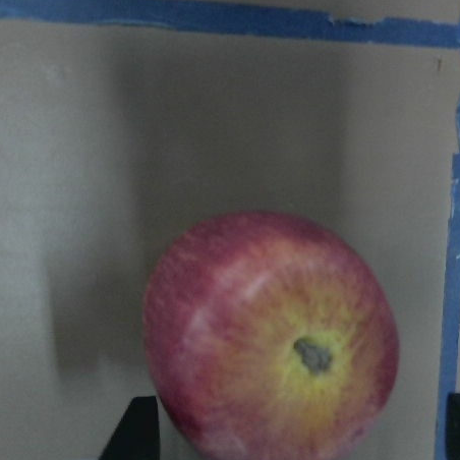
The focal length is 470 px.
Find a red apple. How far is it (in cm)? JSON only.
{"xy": [270, 341], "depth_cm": 11.7}
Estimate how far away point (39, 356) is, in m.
0.161
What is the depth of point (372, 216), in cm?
19.2
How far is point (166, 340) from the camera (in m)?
0.122
